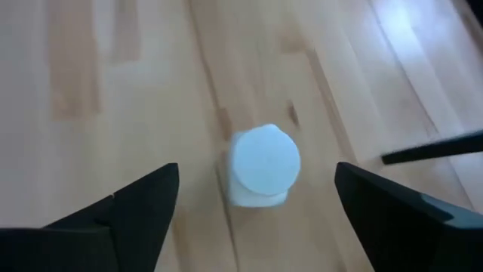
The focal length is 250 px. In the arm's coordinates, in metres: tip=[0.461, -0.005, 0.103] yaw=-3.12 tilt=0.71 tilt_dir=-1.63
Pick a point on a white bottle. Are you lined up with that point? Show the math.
White bottle: pixel (264, 163)
Spot straight below the gripper: (257, 185)
Offset right in the picture ~ 0.004 m
Offset up in the picture ~ 0.012 m
Picture right, in the arm's axes = (cos(yaw), sin(yaw)) = (cos(-3.12), sin(-3.12)) = (-1.000, -0.022)
Picture up, in the arm's axes = (-sin(yaw), cos(yaw)) = (0.022, -1.000)
Move = offset right * picture right + offset up * picture up = 0.004 * (-1.000, -0.022) + 0.012 * (0.022, -1.000) = (-0.004, -0.012) m
Goal = tip + move = (0.461, -0.005) + (-0.004, -0.012) = (0.457, -0.017) m
Length of the move = sqrt((-0.004)**2 + (-0.012)**2) = 0.013 m
Lined up (within 0.02 m)? 0.013 < 0.02, so yes
